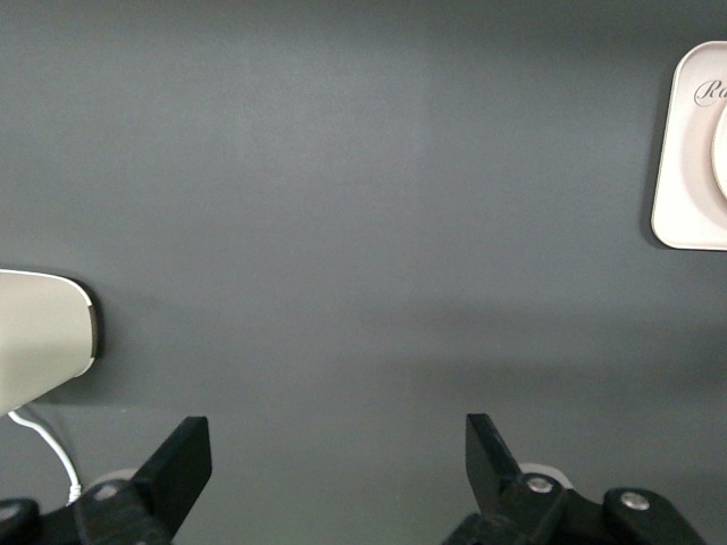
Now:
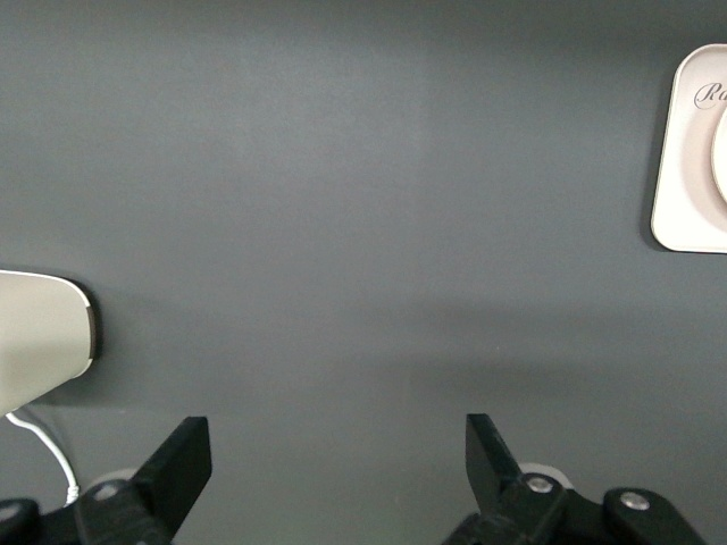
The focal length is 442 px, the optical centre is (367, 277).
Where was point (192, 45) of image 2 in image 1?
[193, 45]
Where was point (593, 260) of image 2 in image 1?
[593, 258]
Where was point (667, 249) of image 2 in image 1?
[668, 246]
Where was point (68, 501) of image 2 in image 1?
[70, 499]
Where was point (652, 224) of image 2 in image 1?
[652, 222]
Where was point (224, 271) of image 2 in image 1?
[225, 270]
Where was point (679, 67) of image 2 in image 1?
[679, 64]
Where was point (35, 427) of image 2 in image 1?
[38, 426]
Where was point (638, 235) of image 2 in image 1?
[639, 233]
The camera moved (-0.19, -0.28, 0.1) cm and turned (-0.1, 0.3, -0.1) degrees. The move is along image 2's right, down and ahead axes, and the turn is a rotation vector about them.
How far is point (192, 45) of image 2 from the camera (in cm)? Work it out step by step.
In image 1: (193, 45)
Lens distortion: small
Without the rotation = (193, 45) rotated by (0.1, -0.3, 0.1) degrees = (191, 43)
Shift in y = 43 − 45 = -2 px, too small to triangulate
Estimated depth ≈ 50.1 cm
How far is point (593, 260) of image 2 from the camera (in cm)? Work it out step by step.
In image 1: (593, 258)
Lens distortion: small
Without the rotation = (593, 258) rotated by (0.1, -0.3, 0.1) degrees = (590, 258)
Shift in x = 590 − 593 = -3 px, too small to triangulate
Estimated depth ≈ 52.3 cm
